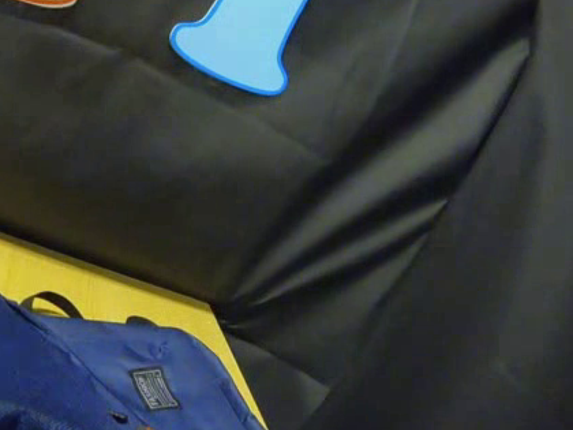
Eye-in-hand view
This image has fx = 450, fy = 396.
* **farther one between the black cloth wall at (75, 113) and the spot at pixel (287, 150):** the spot at pixel (287, 150)
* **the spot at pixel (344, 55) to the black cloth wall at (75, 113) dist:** 361 mm
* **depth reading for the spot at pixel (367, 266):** 739 mm
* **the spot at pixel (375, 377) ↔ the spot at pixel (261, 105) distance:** 569 mm
